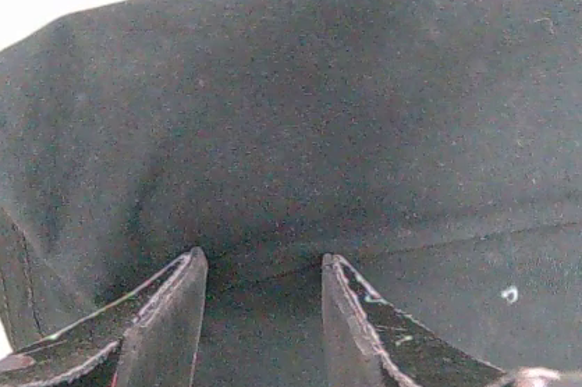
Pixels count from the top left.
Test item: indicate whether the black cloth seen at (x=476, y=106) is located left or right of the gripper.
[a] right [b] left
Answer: a
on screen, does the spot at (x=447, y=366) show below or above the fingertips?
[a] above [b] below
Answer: b
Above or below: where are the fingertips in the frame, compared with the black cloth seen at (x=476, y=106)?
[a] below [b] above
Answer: a
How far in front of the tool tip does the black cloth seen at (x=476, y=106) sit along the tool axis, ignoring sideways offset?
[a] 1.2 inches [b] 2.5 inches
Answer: a
